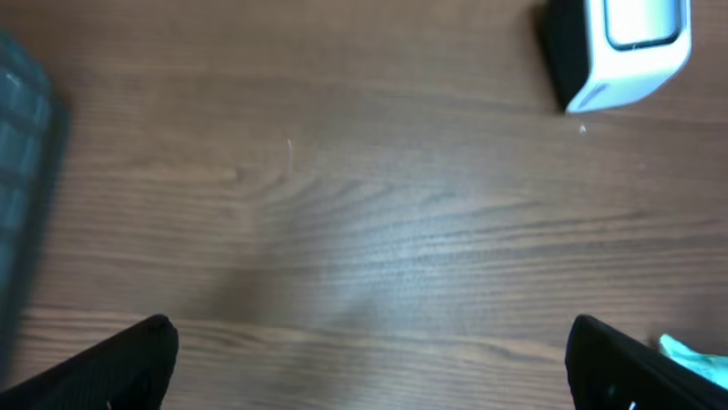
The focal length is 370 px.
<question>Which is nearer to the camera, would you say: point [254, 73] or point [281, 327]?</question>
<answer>point [281, 327]</answer>
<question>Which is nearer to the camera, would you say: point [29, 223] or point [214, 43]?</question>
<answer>point [29, 223]</answer>
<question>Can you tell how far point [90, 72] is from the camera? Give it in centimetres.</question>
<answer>about 31.4 cm</answer>
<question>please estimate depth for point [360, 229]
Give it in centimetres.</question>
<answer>about 30.5 cm</answer>
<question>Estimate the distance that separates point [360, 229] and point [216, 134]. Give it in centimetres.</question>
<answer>about 14.5 cm</answer>
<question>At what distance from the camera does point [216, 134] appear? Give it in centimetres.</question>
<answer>about 31.2 cm</answer>
